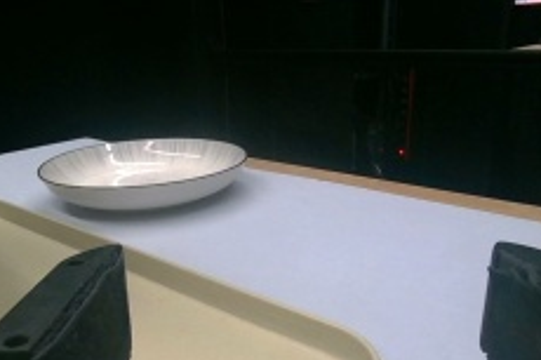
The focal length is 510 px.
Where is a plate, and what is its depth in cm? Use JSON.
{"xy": [142, 172], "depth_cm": 50.7}
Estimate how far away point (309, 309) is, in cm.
26.3
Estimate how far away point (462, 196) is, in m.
0.49
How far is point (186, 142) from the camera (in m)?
0.53
